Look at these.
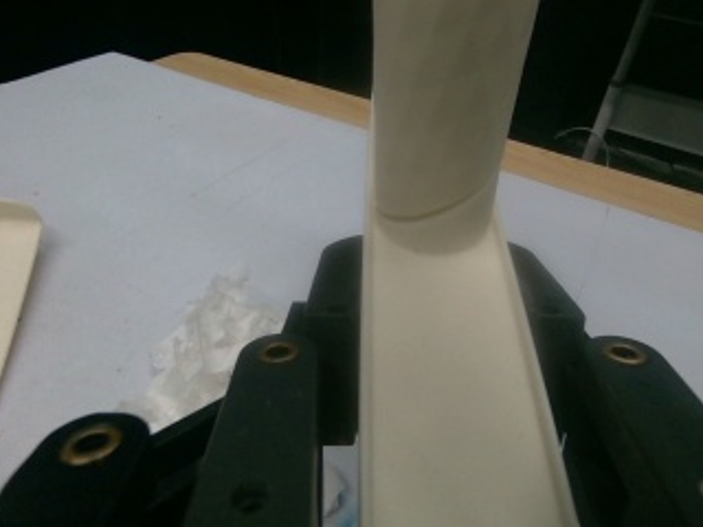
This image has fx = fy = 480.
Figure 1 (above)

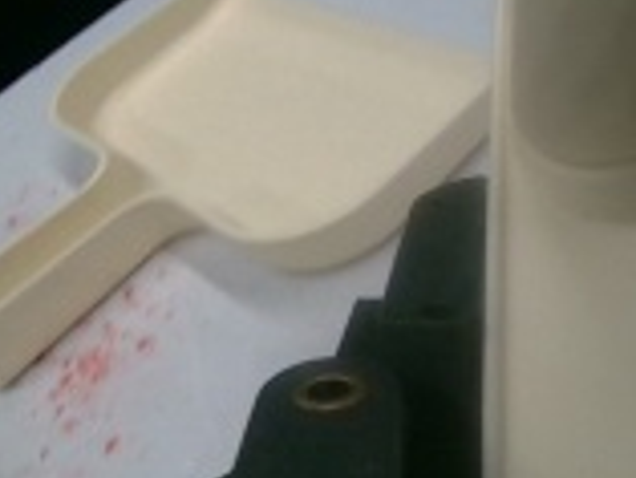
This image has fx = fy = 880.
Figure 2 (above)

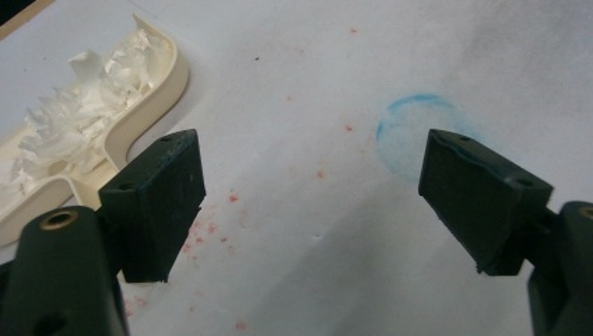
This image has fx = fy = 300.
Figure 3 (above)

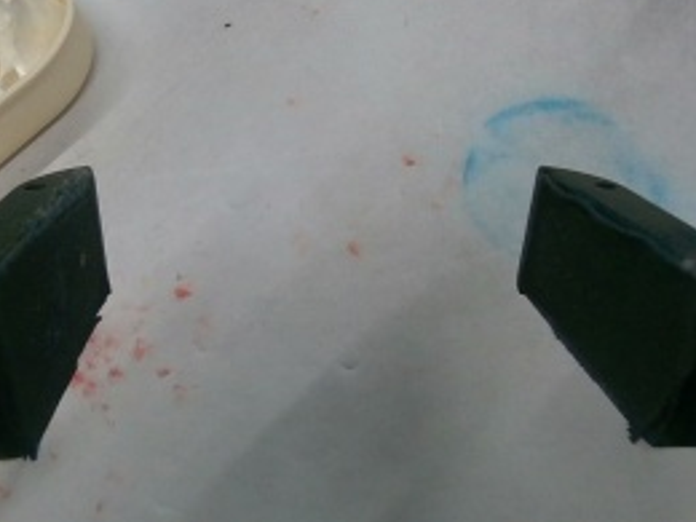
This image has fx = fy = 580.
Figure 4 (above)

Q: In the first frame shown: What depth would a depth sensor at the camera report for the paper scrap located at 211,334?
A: 22.6 cm.
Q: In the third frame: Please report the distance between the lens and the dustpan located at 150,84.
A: 19.4 cm.
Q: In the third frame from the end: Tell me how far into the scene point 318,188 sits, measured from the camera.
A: 28.5 cm.
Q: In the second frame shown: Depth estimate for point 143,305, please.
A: 28.3 cm.
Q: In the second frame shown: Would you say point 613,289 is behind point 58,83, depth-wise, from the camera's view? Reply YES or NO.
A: NO.
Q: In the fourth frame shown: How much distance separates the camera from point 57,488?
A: 13.2 cm.
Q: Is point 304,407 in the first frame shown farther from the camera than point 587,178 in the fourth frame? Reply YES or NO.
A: NO.
